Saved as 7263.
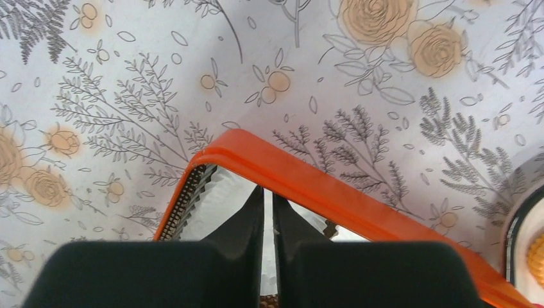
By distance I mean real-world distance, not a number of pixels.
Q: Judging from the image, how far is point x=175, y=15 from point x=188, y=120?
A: roughly 59 mm
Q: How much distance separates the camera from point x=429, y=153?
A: roughly 164 mm
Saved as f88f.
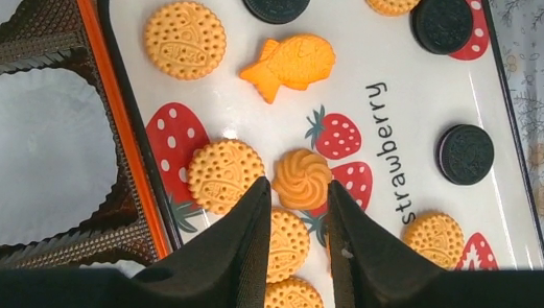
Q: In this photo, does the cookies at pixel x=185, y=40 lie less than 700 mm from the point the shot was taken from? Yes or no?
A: yes
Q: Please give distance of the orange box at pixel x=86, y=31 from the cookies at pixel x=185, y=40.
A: roughly 63 mm
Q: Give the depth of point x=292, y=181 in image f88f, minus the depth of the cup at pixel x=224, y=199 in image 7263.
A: 112 mm
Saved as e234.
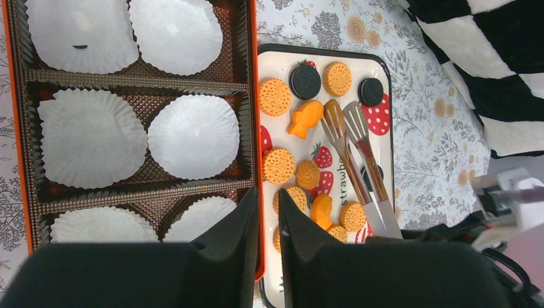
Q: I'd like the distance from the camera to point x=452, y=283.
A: roughly 31 mm
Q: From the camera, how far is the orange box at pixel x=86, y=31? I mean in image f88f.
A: roughly 225 mm
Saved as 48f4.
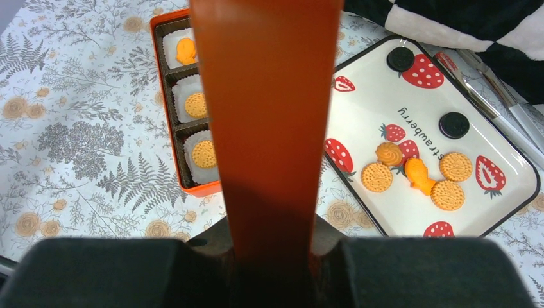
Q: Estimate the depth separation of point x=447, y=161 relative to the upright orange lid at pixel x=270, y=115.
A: roughly 397 mm
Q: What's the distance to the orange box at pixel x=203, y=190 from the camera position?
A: roughly 421 mm
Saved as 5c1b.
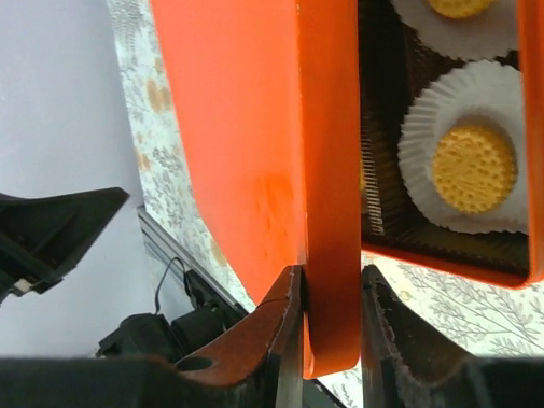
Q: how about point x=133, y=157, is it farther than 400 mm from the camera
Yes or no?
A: yes
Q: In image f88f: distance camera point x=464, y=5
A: roughly 314 mm
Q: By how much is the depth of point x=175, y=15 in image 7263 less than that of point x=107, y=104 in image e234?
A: 113 mm
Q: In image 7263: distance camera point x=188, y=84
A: roughly 164 mm
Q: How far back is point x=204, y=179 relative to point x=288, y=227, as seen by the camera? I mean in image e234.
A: roughly 213 mm
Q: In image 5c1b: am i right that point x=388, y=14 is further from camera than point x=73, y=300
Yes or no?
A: no
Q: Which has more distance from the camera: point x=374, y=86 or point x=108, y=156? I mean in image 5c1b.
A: point x=108, y=156
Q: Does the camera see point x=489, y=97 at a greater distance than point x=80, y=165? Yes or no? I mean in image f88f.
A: yes
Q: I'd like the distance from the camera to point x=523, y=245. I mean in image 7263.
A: roughly 169 mm
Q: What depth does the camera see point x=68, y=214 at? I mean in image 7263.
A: roughly 195 mm
